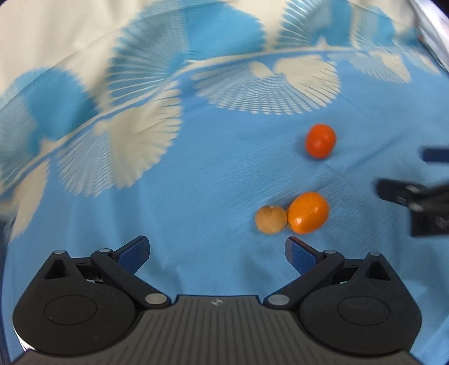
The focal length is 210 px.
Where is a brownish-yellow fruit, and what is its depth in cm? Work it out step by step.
Location: (270, 219)
Edges: (254, 220), (286, 220)
Apparent size = 286 - 254 = 32 px
Physical size ≈ 2.7 cm
Distance = focal length × physical size / apparent size = 210 × 2.7 / 32 = 17.7 cm
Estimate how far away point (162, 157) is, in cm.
24.4
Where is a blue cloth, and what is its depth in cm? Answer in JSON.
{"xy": [190, 146], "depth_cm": 24.6}
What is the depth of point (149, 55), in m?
0.257
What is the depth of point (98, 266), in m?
0.073
